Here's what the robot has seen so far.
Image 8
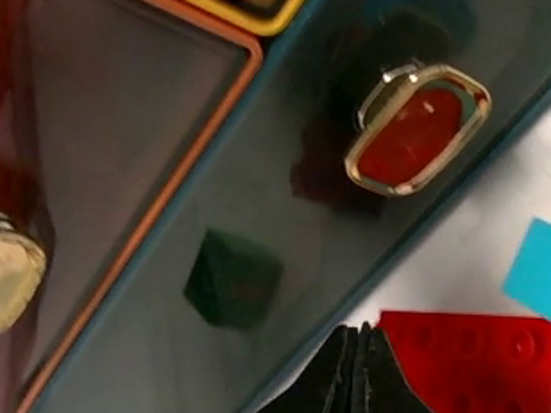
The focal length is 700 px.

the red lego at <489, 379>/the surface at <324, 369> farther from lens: The red lego at <489, 379>
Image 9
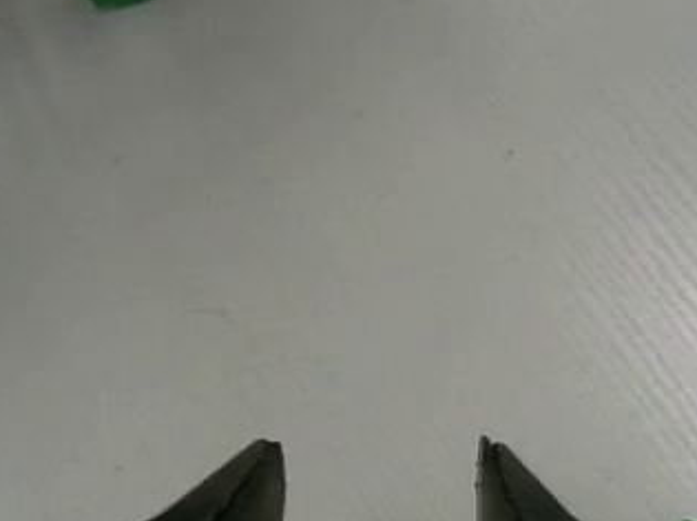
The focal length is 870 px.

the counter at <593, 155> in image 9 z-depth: 12.8 inches
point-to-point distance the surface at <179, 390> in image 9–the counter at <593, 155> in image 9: 7.6 inches
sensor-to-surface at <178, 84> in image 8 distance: 6.5 inches
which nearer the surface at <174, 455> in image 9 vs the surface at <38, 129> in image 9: The surface at <174, 455> in image 9
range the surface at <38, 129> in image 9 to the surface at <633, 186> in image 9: 11.5 inches
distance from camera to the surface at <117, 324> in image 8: 8.7 inches
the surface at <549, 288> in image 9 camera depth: 12.4 inches
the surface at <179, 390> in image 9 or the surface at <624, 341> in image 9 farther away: The surface at <179, 390> in image 9
